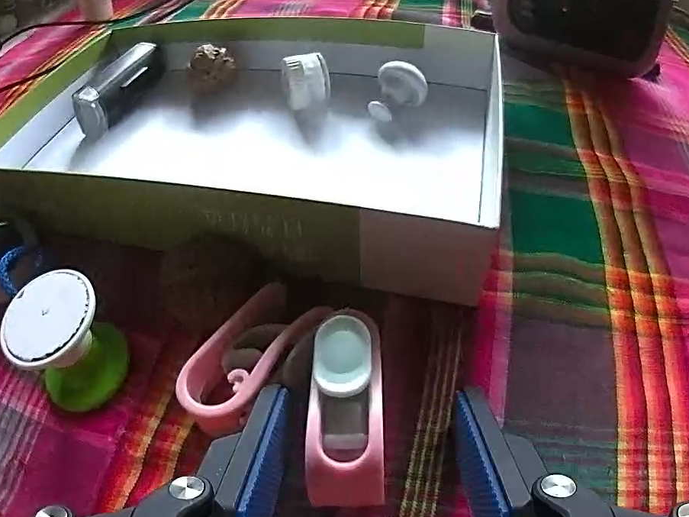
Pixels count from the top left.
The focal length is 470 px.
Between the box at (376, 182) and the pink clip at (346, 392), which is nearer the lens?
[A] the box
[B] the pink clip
B
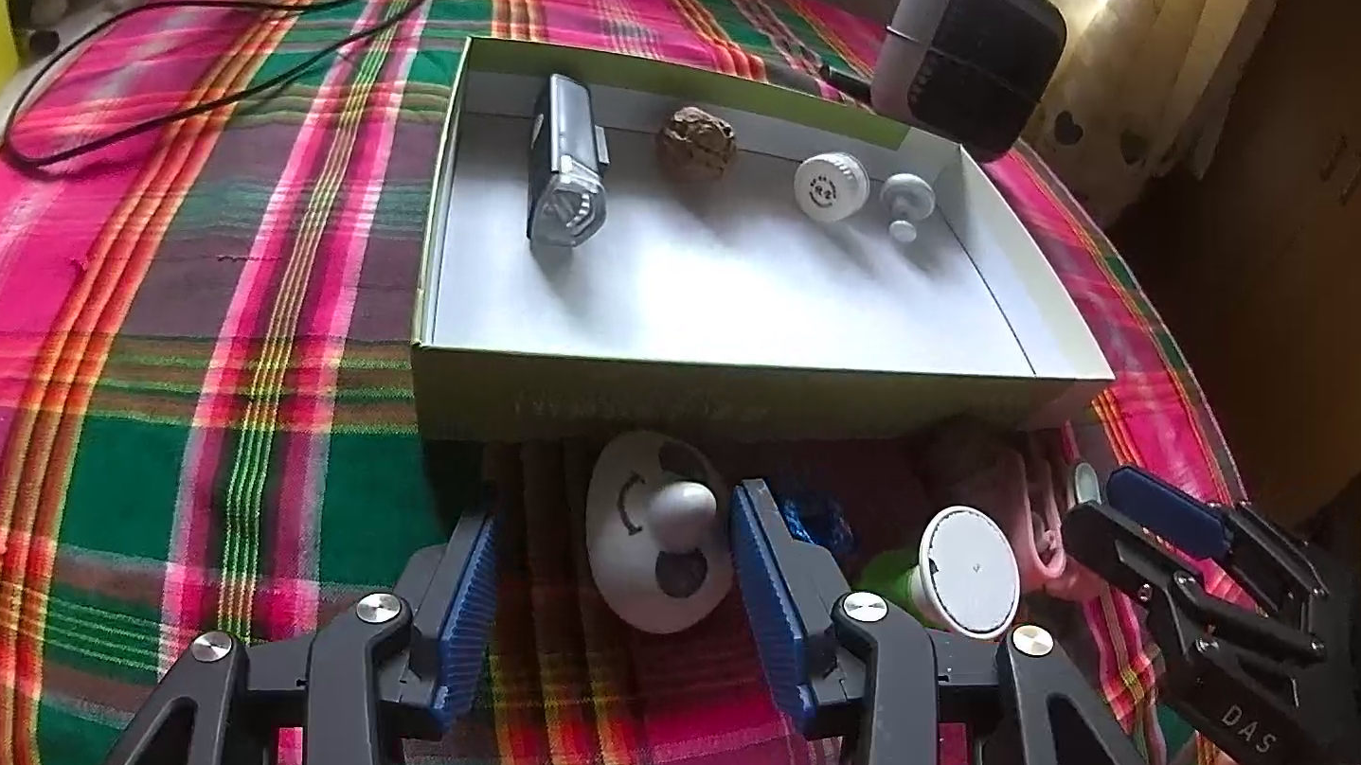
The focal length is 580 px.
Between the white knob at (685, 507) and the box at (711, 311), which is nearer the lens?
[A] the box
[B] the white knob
B
